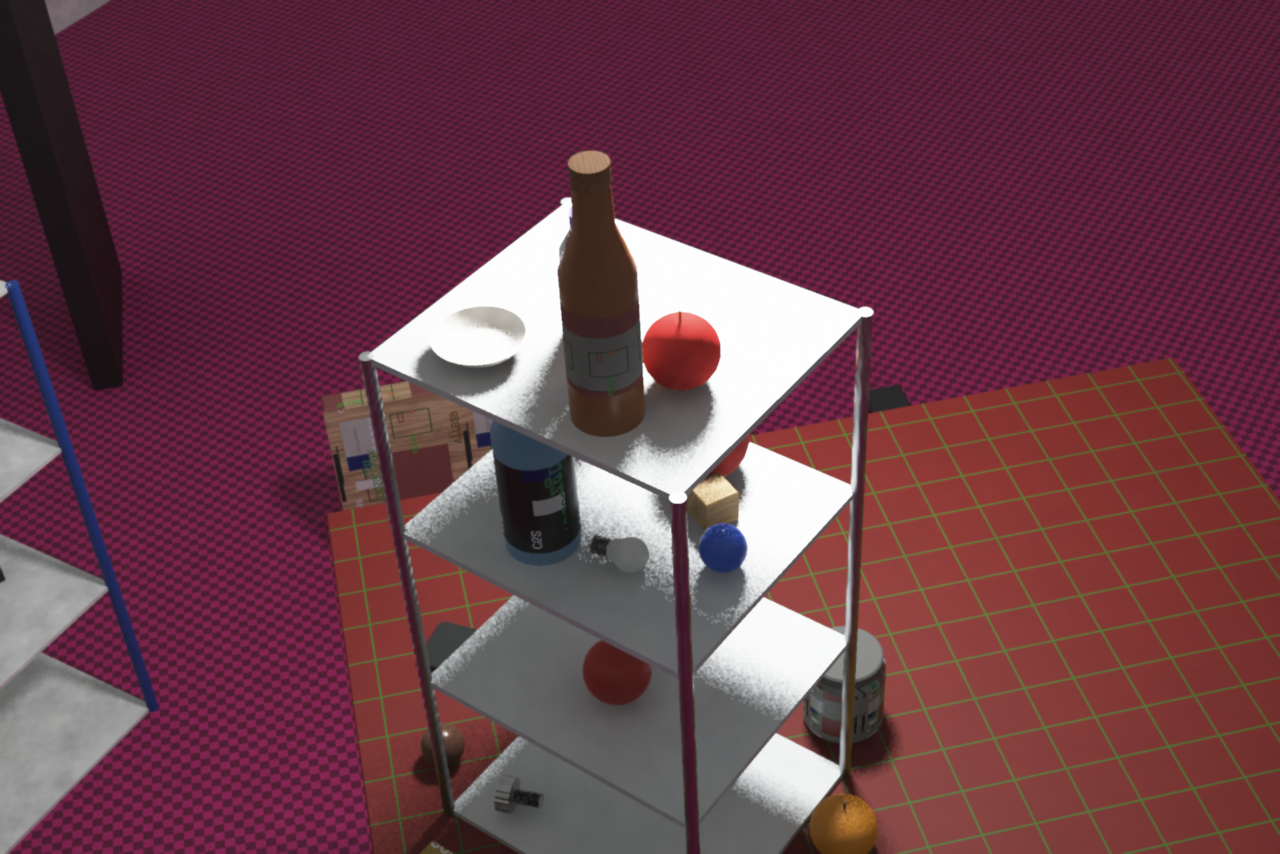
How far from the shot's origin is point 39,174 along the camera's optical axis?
3.51 m

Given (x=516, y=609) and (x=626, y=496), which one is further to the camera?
(x=516, y=609)

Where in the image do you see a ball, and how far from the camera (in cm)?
[450,744], 190.2 cm

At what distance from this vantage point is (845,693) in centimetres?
180.9

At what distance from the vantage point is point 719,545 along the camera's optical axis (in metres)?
1.53

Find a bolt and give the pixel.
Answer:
[514,795]

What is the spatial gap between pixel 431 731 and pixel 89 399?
7.532 feet

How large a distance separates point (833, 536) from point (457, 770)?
54.9cm

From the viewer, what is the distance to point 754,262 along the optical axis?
4113 millimetres

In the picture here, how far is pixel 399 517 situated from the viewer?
5.261 ft

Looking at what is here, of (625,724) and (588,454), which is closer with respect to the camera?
(588,454)

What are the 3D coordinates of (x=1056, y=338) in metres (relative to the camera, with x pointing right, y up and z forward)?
(0.892, 0.189, 3.849)

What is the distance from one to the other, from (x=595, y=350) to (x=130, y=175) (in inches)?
136.40

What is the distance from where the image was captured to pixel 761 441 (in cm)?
231.2

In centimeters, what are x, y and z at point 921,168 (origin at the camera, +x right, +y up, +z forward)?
(68.6, 63.0, 438.2)

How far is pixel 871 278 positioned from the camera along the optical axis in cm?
404.5

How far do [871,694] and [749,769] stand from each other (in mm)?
152

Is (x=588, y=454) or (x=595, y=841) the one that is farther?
(x=595, y=841)

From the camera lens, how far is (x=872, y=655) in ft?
6.20
